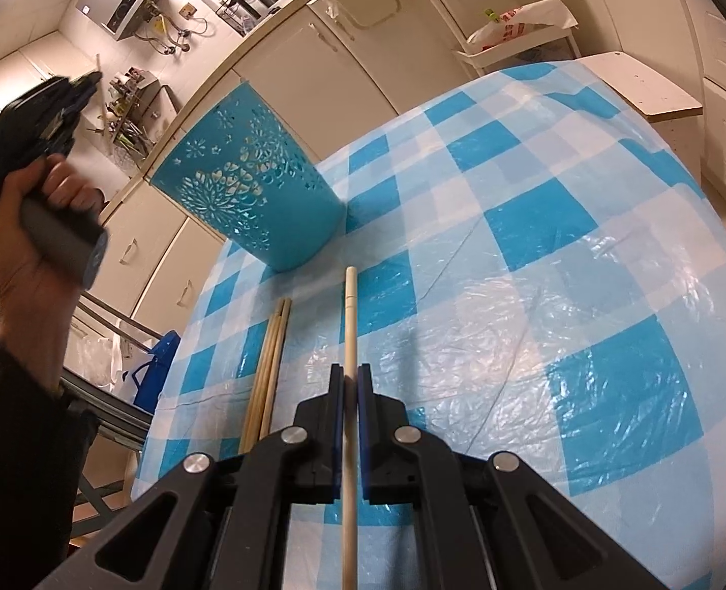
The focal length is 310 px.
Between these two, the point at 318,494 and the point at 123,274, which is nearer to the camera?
the point at 318,494

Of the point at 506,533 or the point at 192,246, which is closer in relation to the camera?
the point at 506,533

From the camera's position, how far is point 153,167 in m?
1.206

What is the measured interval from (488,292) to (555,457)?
9.0cm

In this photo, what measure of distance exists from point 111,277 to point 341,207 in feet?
4.046

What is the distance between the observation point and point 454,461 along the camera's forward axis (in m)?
0.067

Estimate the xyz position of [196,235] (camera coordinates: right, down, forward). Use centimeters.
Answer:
(-86.7, -31.4, 145.2)

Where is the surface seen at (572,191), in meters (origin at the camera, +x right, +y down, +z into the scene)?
(0.126, -0.062, 0.149)

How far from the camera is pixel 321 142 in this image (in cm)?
114.8

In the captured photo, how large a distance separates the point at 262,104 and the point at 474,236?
0.204 metres

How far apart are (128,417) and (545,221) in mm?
801

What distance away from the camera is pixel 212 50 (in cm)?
117.4

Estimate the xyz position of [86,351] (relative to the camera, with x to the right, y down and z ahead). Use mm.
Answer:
(-962, 197, 759)

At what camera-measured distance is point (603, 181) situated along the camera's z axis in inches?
5.36

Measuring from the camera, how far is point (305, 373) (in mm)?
205

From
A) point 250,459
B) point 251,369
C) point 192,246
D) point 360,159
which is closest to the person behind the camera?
point 250,459

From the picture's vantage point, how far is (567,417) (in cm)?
9.5

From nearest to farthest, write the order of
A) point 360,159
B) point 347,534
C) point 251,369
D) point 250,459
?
1. point 250,459
2. point 347,534
3. point 251,369
4. point 360,159

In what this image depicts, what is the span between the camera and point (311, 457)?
75mm

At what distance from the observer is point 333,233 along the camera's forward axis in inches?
11.54

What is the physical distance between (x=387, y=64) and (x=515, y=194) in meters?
0.996

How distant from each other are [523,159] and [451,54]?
0.953 metres

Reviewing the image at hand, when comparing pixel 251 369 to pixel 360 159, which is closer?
pixel 251 369
